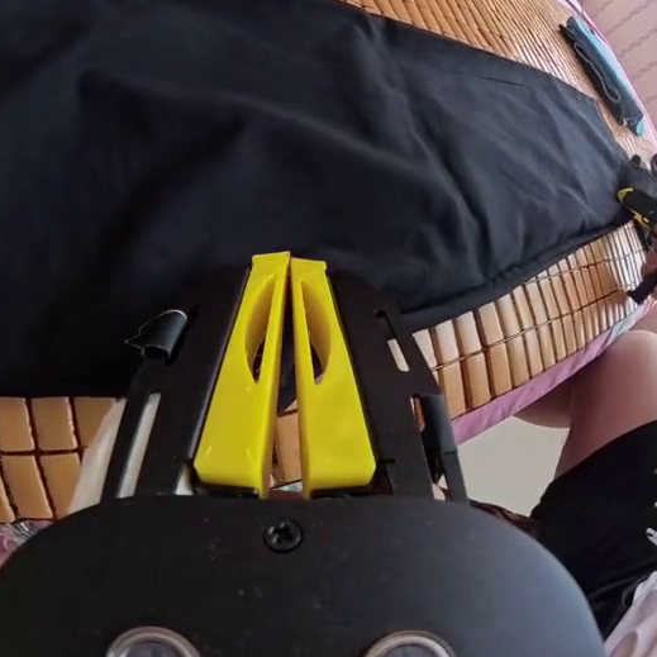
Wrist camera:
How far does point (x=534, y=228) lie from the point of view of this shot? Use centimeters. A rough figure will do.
~29 centimeters.

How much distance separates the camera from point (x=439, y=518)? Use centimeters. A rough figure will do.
~6 centimeters.

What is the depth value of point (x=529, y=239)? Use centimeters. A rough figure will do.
~29 centimeters.

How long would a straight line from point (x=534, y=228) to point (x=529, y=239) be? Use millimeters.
~16 millimeters.

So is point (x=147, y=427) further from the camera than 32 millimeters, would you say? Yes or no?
Yes.

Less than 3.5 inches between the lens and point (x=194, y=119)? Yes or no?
No.

